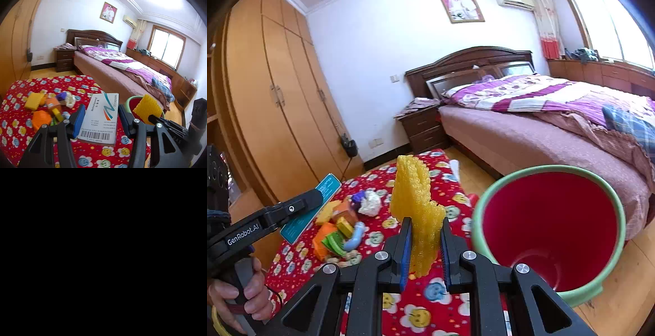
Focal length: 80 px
<question>is the medicine box at <100, 119> more distant from the lens than the spot at <51, 73></question>
<answer>no</answer>
<question>Say which is more distant from the camera: the spot at <101, 112> or the spot at <89, 18>.</question>
<answer>spot at <89, 18></answer>
<question>Camera-to-spot at <57, 25> range, in feet? Number only.</question>
<answer>4.0</answer>
<question>Can you tell if the spot at <133, 22> is more than 3.9 ft away from the camera?</question>
<answer>yes</answer>
<question>Compute the norm of the vector from the medicine box at <100, 119> to the spot at <89, 18>. Give it in feet. Number only.</question>
<answer>7.9</answer>
<question>So how far away from us is the spot at <120, 43> in this picture, in feet? Number only.</question>
<answer>9.1</answer>
<question>Tell me the distance between the camera and the spot at <136, 39>. Give it in feet. Number only.</question>
<answer>9.3</answer>
